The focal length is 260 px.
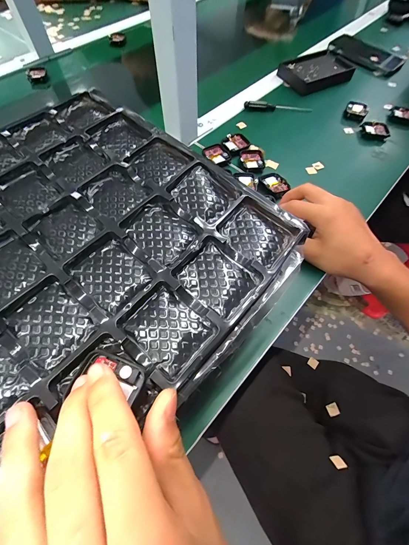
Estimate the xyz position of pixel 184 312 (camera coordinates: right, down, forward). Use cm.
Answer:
(-1.4, 2.8, 17.8)

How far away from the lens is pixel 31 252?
7.56 inches

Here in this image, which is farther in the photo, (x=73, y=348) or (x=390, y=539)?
(x=390, y=539)

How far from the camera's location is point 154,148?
24.5cm

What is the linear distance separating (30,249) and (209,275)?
0.450 ft

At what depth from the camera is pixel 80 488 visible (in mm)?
100

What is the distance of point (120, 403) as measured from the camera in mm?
123

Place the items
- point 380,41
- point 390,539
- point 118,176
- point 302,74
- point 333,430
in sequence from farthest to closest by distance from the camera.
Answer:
point 380,41, point 302,74, point 333,430, point 390,539, point 118,176

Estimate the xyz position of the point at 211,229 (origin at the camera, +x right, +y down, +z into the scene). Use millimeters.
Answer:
(5, -33, 194)

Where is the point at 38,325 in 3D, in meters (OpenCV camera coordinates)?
(-0.109, 0.035, 0.168)

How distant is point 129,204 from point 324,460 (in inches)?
15.12

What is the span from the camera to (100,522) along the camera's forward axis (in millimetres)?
94

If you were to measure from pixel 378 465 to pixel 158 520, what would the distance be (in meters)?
0.370

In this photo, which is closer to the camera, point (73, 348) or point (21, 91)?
point (73, 348)

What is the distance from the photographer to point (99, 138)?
255 millimetres

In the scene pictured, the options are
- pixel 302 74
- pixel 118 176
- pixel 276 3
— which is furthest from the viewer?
pixel 276 3

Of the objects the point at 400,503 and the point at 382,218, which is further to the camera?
the point at 382,218

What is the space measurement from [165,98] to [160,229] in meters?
0.287

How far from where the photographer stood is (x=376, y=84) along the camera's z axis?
566mm

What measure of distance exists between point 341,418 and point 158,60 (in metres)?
0.551

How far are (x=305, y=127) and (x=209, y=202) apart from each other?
0.417 meters

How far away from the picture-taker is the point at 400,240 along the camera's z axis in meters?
0.728

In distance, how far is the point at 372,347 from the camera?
987mm
